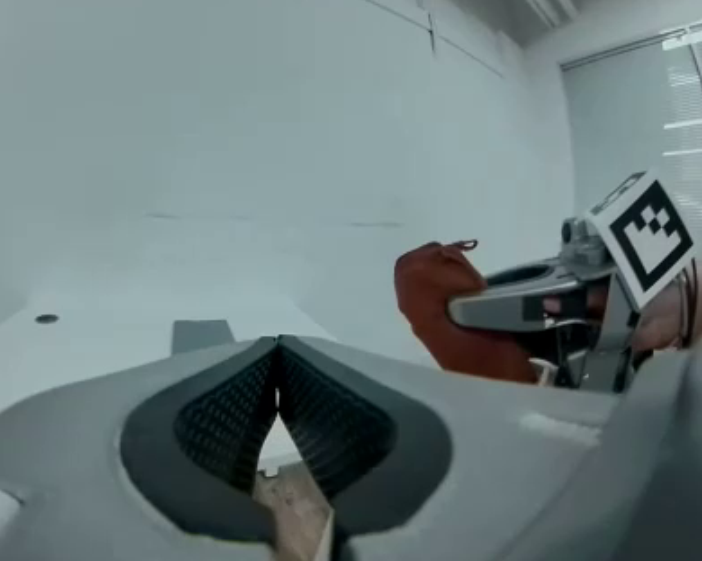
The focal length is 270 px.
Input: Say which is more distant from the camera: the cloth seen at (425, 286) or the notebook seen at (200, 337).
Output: My answer is the notebook.
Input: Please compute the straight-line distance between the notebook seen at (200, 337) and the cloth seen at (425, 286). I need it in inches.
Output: It's about 23.7 inches.
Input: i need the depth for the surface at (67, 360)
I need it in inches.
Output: Its depth is about 15.3 inches.
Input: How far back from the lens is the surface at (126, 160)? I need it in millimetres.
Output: It's roughly 576 millimetres from the lens.
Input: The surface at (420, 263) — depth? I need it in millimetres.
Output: Approximately 250 millimetres.
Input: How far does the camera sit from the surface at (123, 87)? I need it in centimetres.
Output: 49.7 centimetres.
